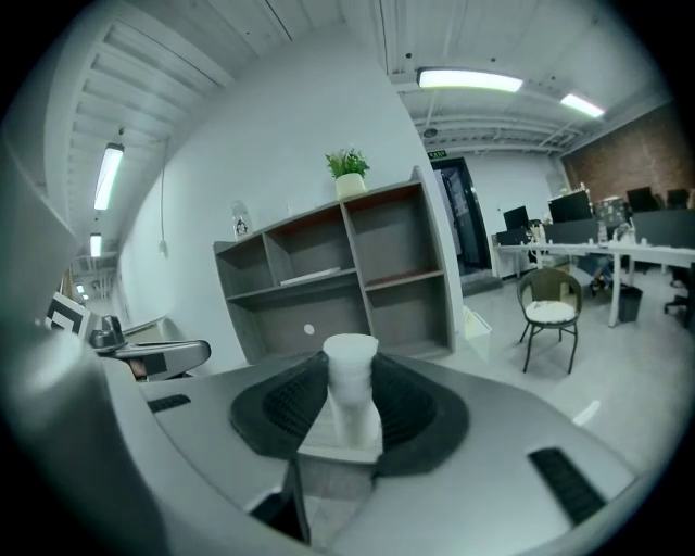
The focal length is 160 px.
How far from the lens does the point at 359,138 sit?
1.770 feet

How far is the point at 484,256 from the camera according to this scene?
2.671 metres

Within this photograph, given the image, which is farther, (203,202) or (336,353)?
(203,202)

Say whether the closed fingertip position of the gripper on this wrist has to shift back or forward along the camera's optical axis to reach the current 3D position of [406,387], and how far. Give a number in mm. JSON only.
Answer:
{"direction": "back", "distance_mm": 35}

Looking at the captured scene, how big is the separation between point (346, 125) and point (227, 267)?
825 millimetres

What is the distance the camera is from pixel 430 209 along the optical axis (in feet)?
1.397

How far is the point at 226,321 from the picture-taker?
2.703 ft

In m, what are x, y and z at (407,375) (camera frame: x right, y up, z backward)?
(0.031, -0.052, -0.076)

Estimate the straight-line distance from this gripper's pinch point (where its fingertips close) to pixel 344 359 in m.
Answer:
0.007

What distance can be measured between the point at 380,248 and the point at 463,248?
3.615 meters

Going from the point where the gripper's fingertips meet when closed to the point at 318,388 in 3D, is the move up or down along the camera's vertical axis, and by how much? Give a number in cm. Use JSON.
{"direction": "down", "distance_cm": 2.2}

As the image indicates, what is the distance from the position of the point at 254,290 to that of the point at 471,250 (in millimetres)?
3778

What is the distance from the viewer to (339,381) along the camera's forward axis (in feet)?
0.339

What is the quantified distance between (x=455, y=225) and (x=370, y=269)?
3.608 meters

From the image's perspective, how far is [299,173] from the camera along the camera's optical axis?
612 millimetres

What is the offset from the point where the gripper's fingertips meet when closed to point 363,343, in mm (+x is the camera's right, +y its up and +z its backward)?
(18, 5, -5)

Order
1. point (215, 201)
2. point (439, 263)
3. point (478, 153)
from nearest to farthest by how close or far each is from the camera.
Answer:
point (439, 263) → point (215, 201) → point (478, 153)

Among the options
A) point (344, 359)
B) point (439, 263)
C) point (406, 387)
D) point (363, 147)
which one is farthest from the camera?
point (363, 147)

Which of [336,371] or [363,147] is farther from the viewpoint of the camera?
[363,147]

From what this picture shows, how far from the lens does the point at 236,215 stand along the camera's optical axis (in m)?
0.609

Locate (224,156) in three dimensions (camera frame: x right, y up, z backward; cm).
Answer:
(-72.5, 70.4, -69.0)

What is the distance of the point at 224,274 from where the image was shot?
0.647m

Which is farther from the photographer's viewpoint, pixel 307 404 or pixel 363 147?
pixel 363 147

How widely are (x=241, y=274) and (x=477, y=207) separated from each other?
3.699m

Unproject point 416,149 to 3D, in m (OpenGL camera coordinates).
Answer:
(0.259, 0.487, -0.503)

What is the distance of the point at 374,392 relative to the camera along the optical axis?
0.102m

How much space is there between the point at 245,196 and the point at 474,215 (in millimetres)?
3572
